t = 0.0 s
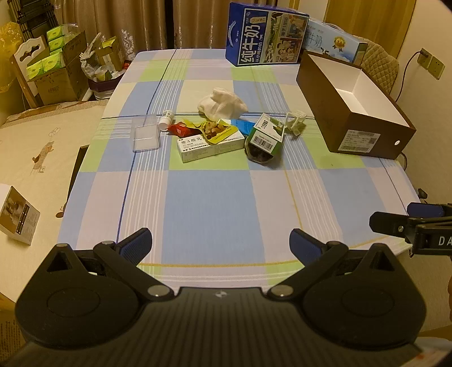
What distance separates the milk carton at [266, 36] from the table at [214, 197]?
around 58.6 centimeters
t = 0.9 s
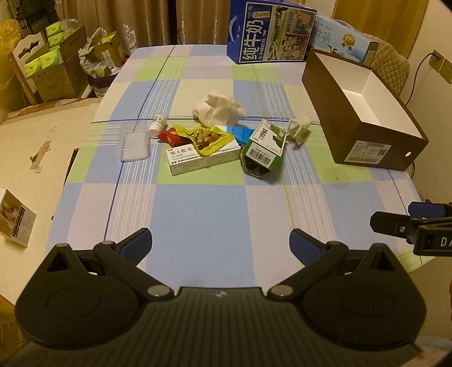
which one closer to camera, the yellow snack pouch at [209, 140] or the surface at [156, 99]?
the yellow snack pouch at [209, 140]
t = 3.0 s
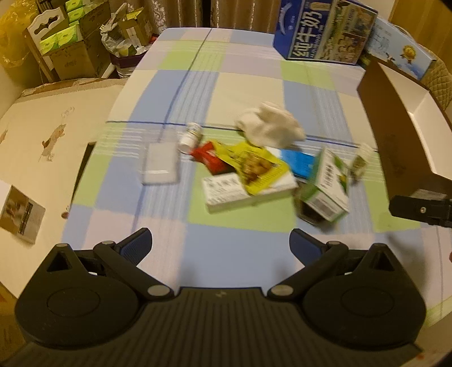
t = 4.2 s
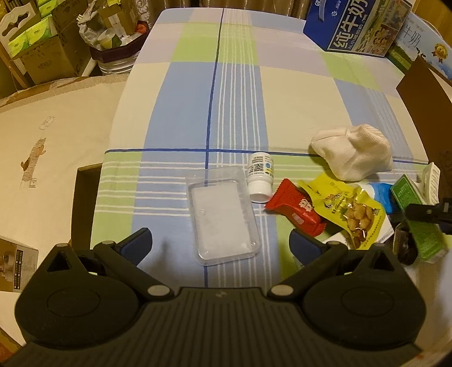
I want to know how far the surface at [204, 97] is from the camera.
around 27.3 centimeters
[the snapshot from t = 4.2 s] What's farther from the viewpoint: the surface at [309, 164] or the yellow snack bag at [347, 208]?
the surface at [309, 164]
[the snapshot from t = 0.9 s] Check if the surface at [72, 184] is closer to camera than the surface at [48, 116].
yes
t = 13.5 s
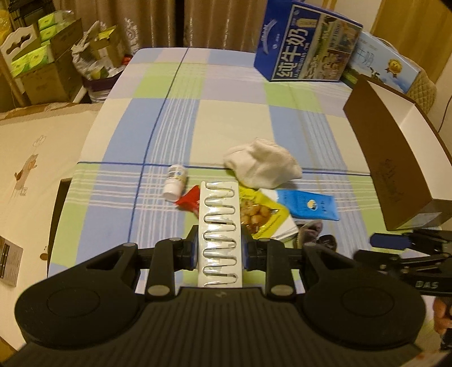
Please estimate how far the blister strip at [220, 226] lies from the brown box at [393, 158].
around 35.8 centimeters
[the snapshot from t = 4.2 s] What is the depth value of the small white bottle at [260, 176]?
around 20.4 centimeters
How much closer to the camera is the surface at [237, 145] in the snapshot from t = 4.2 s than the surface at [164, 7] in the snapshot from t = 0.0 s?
89.6 centimeters
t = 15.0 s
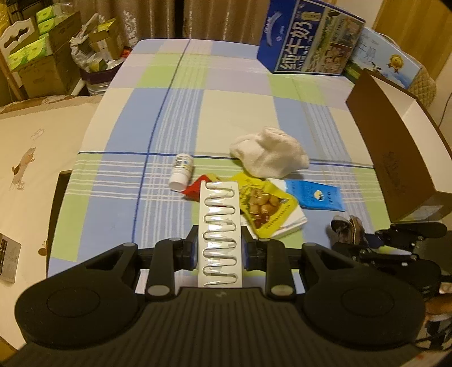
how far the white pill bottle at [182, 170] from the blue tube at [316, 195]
around 19.9 centimeters
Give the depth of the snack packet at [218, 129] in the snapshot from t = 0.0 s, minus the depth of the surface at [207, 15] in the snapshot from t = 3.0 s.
-78.2 centimeters
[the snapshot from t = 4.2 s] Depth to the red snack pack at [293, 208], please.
around 19.0 centimeters
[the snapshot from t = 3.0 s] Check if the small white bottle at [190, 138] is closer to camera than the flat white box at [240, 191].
no
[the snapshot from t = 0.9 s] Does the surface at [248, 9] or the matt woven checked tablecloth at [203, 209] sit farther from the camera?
the surface at [248, 9]
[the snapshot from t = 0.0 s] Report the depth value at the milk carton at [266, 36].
around 58.2 centimeters
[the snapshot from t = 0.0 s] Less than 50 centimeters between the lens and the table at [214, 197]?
yes
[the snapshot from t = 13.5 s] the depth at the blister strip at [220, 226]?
around 13.3 centimeters
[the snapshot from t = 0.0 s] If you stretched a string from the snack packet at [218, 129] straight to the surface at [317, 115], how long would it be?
around 28.2 centimeters
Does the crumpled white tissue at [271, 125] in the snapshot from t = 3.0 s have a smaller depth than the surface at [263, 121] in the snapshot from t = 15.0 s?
yes
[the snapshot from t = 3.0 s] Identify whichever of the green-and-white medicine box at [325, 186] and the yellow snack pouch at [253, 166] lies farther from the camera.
the yellow snack pouch
